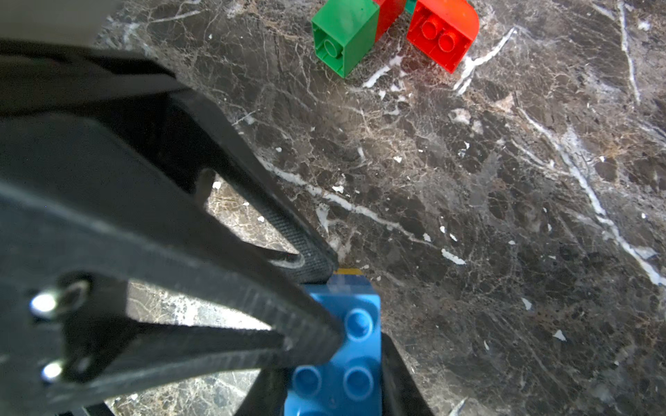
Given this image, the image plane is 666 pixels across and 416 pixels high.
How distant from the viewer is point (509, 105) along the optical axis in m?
0.182

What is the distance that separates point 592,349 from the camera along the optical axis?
0.161 m

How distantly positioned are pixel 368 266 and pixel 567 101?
7.69 inches

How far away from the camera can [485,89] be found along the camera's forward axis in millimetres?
185

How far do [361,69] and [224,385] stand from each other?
25.0 centimetres

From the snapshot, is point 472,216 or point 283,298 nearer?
point 283,298

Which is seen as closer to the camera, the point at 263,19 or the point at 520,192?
the point at 520,192

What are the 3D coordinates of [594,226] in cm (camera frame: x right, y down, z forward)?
(19.3, 0.8, 17.0)

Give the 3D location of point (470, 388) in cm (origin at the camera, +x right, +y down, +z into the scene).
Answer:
(9.8, 11.3, 16.1)

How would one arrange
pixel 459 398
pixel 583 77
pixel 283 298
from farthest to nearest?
pixel 583 77
pixel 459 398
pixel 283 298

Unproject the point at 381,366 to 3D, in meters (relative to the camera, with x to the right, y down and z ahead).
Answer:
(0.017, 0.048, 0.078)

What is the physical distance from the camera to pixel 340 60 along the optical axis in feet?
0.612

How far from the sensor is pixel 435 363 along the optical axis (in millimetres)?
164

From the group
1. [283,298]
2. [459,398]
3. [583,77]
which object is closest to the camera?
[283,298]

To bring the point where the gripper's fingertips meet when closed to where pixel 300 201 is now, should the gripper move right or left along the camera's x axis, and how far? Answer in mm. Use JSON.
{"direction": "left", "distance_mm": 23}

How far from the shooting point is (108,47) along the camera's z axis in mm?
205

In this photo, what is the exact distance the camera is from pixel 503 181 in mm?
176

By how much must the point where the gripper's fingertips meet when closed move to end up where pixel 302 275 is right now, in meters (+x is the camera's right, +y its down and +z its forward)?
(-0.012, -0.026, 0.005)

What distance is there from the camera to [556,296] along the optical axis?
0.543 ft

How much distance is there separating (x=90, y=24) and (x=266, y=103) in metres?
0.179

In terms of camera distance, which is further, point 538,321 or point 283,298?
point 538,321

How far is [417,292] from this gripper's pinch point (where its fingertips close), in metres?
0.098

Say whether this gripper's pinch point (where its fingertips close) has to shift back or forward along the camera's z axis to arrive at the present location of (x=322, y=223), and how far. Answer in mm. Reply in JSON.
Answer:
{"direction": "forward", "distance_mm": 83}

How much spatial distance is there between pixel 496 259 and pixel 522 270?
0.75 inches

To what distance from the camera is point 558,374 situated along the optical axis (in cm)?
16.0

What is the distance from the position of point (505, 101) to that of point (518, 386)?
7.69 inches

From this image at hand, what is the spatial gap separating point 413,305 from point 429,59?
7.15 inches
